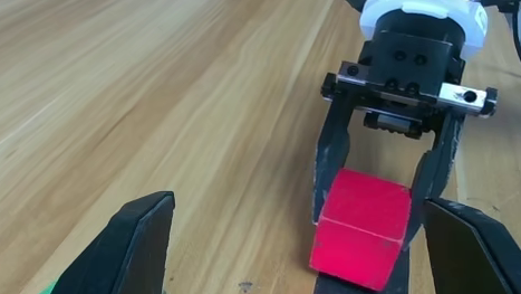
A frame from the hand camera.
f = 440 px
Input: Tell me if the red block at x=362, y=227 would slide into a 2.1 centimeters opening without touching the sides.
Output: No
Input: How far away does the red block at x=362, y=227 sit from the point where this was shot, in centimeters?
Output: Depth: 20.7 centimeters.
